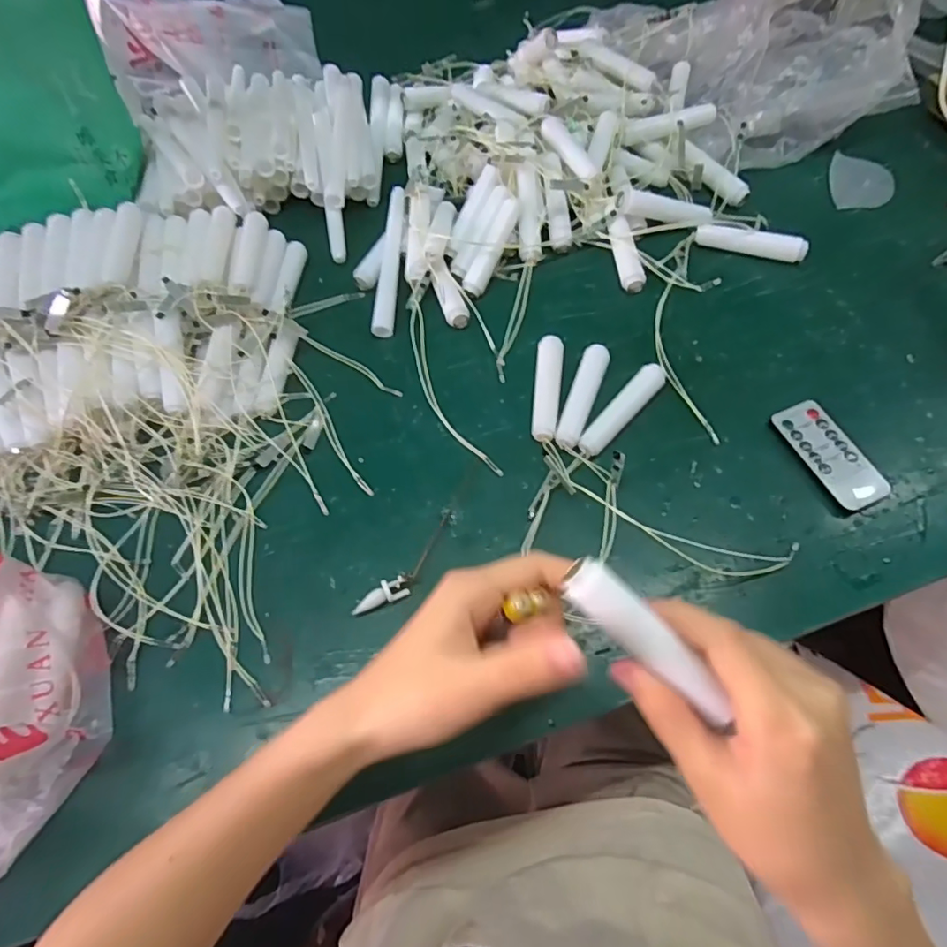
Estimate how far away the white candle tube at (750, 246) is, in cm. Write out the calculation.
Edge pixels: (695, 233), (807, 252)
True span parallel to the image plane ≈ 9.9 cm
Apparent span = √((807 - 695)² + (252 - 233)²) = 114 px
Focal length ≈ 550 px
Depth = focal length · true span / apparent span = 550 · 9.9 / 114 = 47.8 cm
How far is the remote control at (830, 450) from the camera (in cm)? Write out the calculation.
Edge pixels: (790, 407), (874, 504)
True span parallel to the image plane ≈ 9.0 cm
Apparent span = √((874 - 790)² + (504 - 407)²) = 128 px
Depth = focal length · true span / apparent span = 550 · 9.0 / 128 = 38.7 cm
